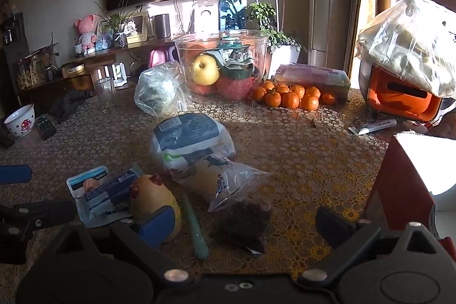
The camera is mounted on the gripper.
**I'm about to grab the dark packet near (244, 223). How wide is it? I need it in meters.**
The dark packet near (244, 223): about 0.051 m.

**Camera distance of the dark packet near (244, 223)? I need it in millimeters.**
I'd estimate 225 mm.

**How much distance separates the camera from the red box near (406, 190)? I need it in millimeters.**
Around 162 mm.

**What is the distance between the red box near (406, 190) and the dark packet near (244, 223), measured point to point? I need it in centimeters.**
roughly 15.5 cm

